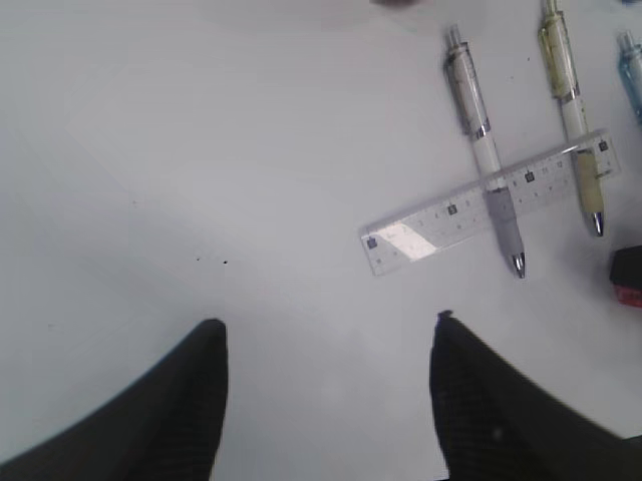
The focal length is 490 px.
Would the hand remain short of the yellowish pen at pixel x=574, y=111 following a 20 inches forward move along its axis? If something is missing from the image, reply 'n/a'.
no
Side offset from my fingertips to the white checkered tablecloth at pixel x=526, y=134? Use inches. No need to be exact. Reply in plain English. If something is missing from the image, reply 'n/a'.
n/a
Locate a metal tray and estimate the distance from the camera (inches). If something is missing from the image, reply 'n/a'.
n/a
